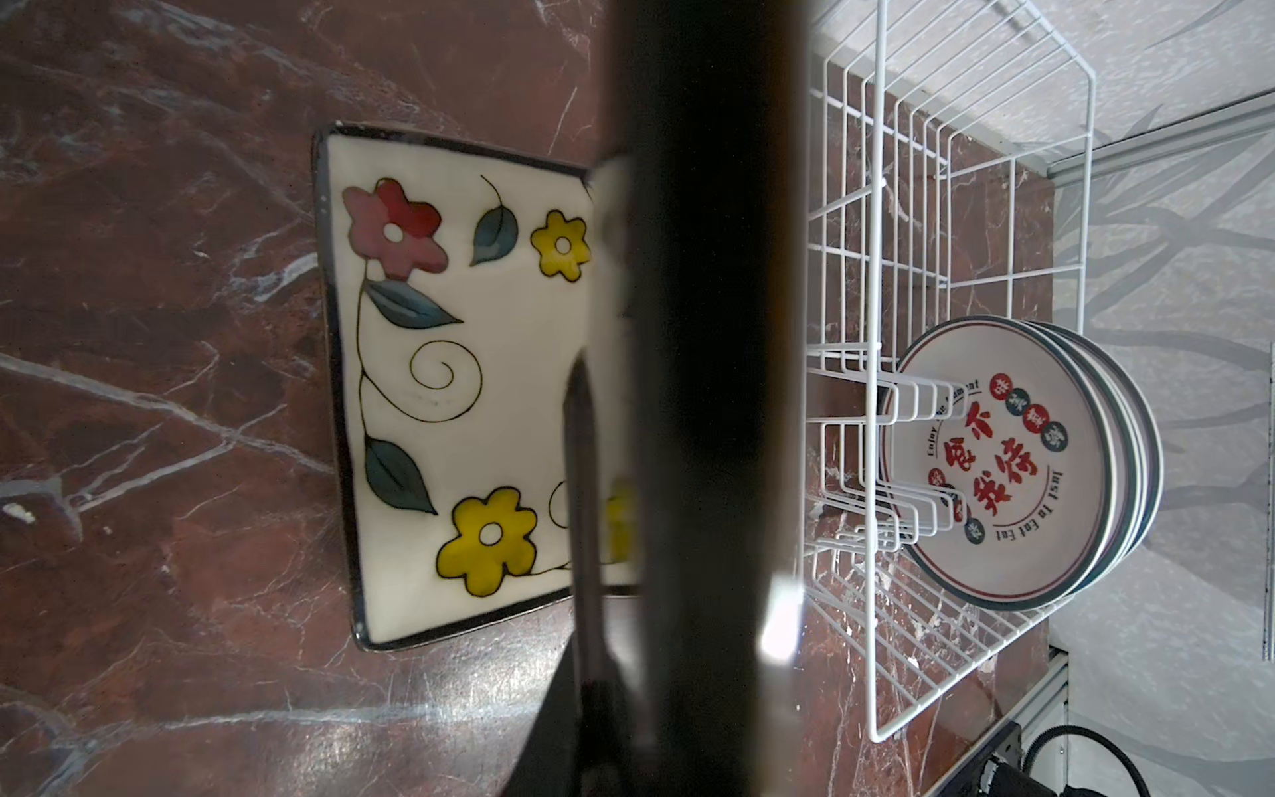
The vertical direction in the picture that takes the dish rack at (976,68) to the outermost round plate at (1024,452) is down.
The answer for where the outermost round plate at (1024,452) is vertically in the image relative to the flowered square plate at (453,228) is down.
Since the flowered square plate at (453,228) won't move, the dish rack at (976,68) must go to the left in the image to meet it.
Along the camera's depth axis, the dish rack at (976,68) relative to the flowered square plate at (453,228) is farther.
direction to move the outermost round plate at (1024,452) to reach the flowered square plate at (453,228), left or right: left
